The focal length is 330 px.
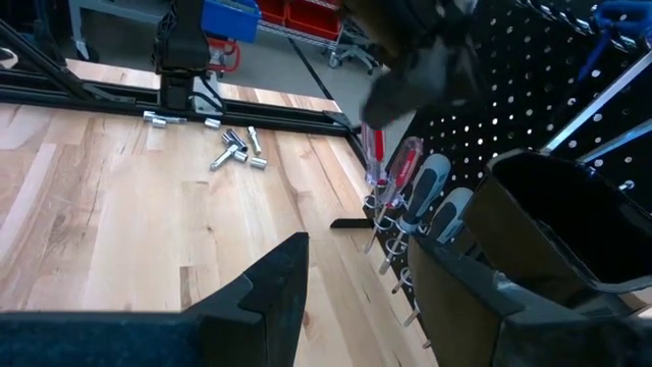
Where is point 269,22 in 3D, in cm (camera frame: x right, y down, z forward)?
(-61.0, -169.6, 343.5)

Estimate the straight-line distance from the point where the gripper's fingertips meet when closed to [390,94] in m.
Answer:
0.121

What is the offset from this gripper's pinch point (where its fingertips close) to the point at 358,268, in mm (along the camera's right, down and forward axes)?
(34, 103, 370)

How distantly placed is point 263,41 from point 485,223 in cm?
377.9

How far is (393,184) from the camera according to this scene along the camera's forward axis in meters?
0.389

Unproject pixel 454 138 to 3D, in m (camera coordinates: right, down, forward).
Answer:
(0.149, -0.055, 0.385)

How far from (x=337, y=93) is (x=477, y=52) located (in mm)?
2879

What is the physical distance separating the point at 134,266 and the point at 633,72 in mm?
479

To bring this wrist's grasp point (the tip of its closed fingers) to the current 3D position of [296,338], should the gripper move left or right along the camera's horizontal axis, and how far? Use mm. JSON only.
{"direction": "left", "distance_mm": 19}

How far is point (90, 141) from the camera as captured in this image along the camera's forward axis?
1.636ft

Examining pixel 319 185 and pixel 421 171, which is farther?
pixel 319 185

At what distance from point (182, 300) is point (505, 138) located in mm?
382

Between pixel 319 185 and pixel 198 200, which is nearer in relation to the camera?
pixel 198 200

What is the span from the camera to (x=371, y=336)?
0.402 metres

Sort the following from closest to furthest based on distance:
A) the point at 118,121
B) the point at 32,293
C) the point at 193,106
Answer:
the point at 32,293, the point at 118,121, the point at 193,106

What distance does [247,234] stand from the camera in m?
0.461

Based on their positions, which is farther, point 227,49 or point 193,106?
point 227,49

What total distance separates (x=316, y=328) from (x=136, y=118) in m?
0.471

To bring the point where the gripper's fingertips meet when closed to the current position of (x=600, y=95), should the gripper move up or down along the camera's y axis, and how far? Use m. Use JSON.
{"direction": "up", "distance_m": 0.082}

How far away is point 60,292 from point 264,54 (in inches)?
129.30

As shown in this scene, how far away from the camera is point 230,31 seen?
2.420 m

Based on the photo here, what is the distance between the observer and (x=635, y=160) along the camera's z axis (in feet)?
0.759

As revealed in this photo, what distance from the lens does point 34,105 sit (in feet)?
1.694

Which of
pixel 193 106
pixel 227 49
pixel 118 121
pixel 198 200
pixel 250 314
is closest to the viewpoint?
pixel 250 314

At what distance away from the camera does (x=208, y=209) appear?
0.472m

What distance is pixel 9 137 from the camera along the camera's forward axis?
0.456m

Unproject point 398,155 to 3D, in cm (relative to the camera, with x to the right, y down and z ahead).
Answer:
(8.1, -3.3, 37.3)
